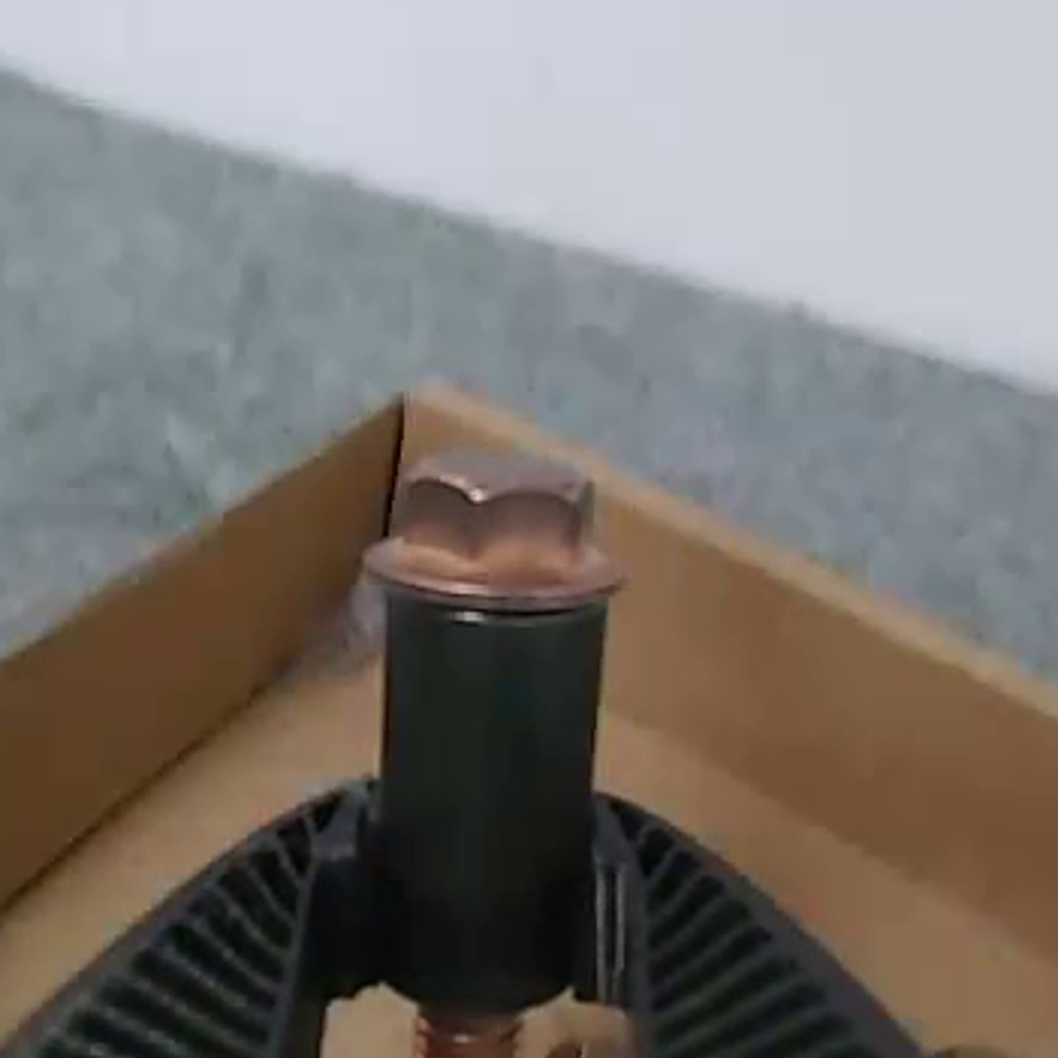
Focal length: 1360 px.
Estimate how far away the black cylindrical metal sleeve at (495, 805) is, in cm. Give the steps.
True size: about 1.8 cm
Opposite edges: (379, 798), (593, 811)
Apparent size = sqrt((593 - 379)^2 + (811 - 798)^2) = 214 px
Distance from the camera = focal length * true size / apparent size = 1360 * 1.8 / 214 = 11.4 cm
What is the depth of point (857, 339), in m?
0.365
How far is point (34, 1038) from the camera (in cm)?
8.6
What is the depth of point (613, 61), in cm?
34.3
